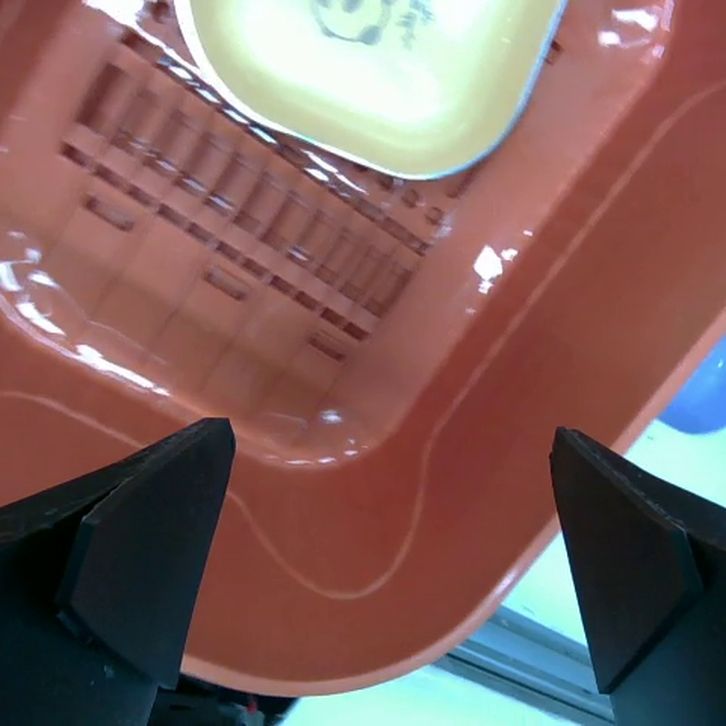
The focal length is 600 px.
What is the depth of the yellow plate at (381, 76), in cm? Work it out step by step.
Actual size ≈ 12.9 cm
Opposite edges: (215, 89), (531, 89)
Size in pixels = 531 - 215 = 316 px
Depth = focal length * actual size / size in pixels = 600 * 12.9 / 316 = 24.5 cm
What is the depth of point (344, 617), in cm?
25.0
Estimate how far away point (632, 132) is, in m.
0.306
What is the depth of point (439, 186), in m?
0.316
